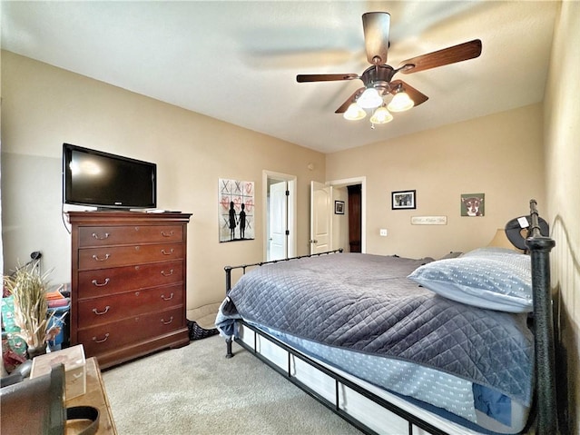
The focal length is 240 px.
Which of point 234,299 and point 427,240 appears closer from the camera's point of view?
point 234,299

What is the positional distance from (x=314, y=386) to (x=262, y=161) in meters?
3.17

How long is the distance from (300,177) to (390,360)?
370 centimetres

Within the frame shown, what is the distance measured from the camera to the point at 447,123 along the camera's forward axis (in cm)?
344

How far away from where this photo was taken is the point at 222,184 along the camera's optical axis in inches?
136

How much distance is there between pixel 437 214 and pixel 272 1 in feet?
10.9

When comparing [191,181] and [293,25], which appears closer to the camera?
[293,25]

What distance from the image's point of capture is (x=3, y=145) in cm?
199

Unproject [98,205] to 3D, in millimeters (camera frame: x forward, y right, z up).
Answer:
(2179, -1705, 105)

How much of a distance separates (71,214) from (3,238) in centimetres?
67

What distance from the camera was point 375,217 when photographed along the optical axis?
4.25 meters

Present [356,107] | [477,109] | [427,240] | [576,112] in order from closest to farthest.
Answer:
[576,112] < [356,107] < [477,109] < [427,240]

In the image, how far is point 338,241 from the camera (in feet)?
17.6

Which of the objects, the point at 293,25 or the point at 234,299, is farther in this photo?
the point at 234,299

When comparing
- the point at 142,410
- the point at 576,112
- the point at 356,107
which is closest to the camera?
the point at 576,112

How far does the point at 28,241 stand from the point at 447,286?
310 centimetres

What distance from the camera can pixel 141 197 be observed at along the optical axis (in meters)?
2.51

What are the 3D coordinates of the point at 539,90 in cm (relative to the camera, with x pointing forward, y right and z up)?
(258, 264, 134)

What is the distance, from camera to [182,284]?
2.55 metres

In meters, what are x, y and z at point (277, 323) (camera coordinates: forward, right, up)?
(1.70, -0.09, -0.74)

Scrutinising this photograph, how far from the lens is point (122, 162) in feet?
7.76

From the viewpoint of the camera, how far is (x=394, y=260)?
278 centimetres

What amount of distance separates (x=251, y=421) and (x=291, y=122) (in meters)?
3.26
